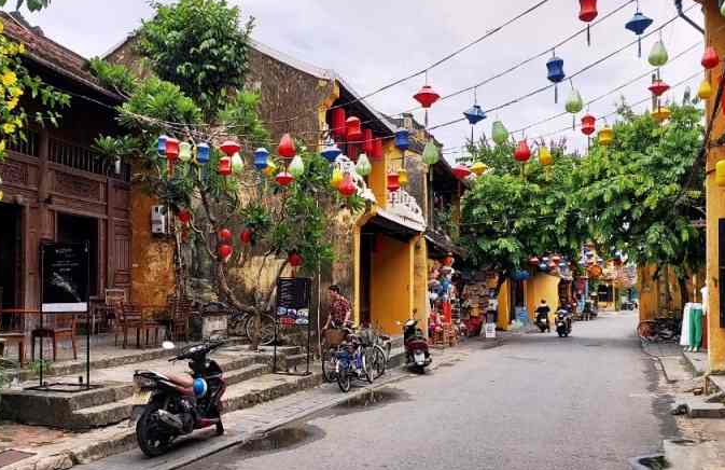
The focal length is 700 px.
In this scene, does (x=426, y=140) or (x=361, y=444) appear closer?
(x=361, y=444)

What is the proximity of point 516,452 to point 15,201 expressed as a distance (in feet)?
29.1

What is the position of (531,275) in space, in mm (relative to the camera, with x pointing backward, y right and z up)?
(-34649, 8104, -1941)

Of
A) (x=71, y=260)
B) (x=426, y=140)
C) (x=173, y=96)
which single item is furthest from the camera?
(x=426, y=140)

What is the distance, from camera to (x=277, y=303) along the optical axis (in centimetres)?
1352

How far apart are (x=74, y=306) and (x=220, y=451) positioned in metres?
2.40

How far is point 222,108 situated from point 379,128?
216 inches

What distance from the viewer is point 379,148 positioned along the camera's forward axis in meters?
17.4

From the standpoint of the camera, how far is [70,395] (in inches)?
305

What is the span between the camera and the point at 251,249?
17.2m

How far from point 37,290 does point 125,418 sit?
4983 millimetres

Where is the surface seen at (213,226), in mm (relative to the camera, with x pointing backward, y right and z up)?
(-13793, -2962, 162)

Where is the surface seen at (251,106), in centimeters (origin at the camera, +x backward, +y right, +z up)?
(-1382, -221, 256)

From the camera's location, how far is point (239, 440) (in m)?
8.14

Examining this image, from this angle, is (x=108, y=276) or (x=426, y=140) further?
(x=426, y=140)

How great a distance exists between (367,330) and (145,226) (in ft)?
17.3

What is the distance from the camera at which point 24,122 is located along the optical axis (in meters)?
11.2

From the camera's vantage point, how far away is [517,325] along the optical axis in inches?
1359

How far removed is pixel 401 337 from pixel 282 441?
12.6m

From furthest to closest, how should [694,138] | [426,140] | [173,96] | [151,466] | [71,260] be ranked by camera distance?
[426,140]
[694,138]
[173,96]
[71,260]
[151,466]

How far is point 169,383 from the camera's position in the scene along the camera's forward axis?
727 cm

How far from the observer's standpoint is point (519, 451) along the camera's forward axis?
25.0ft

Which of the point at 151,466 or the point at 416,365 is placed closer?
the point at 151,466
